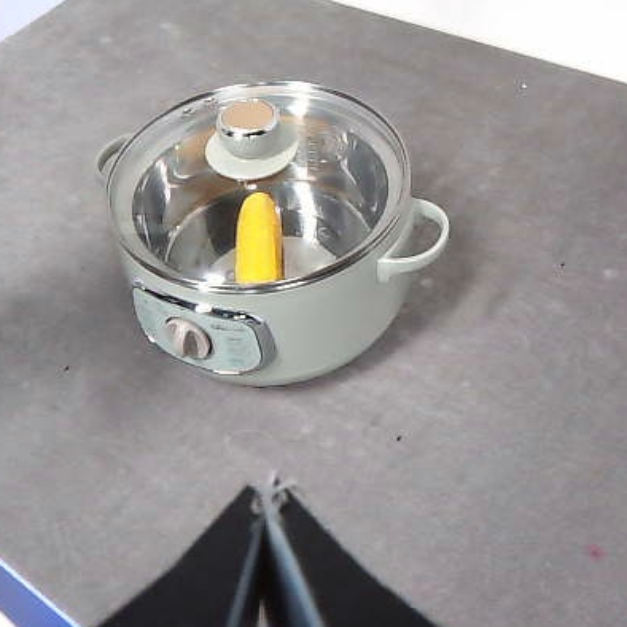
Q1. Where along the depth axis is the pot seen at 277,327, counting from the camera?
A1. around 51.9 cm

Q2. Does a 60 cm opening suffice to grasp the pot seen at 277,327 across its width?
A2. yep

